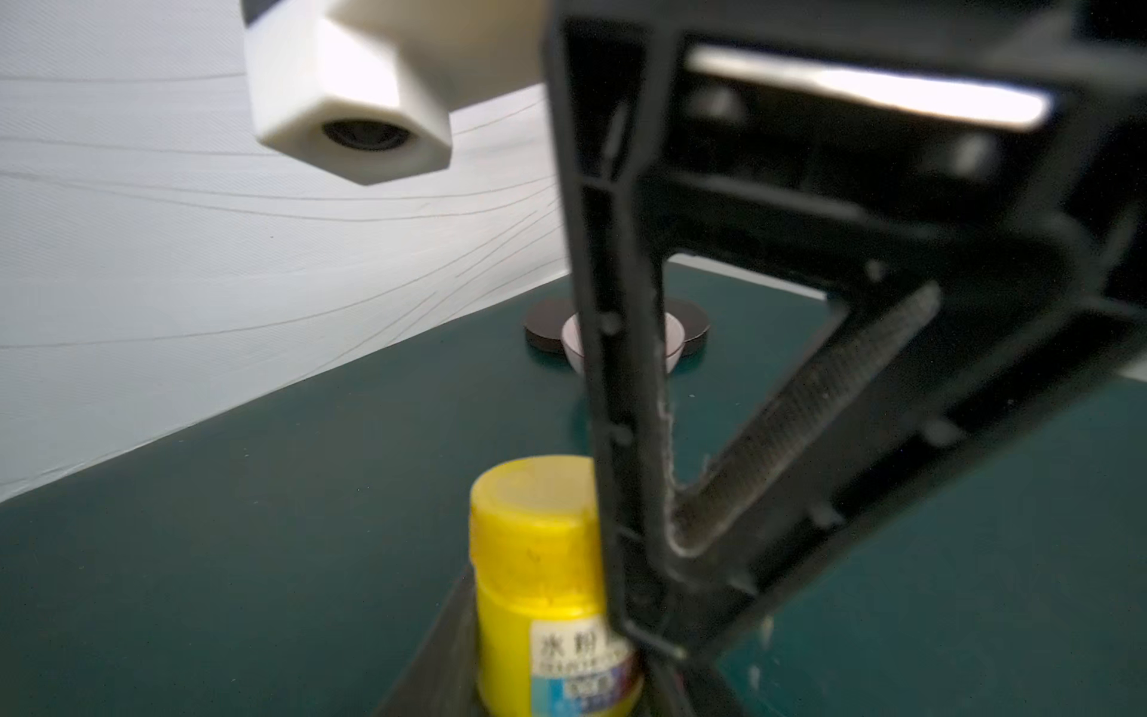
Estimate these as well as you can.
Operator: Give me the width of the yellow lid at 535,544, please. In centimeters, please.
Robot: around 2.4 centimeters
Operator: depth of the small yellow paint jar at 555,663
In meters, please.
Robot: around 0.065 meters
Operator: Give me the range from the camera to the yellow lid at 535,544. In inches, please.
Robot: around 2.6 inches
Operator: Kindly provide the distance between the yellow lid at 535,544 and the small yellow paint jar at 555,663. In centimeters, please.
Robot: around 1.8 centimeters
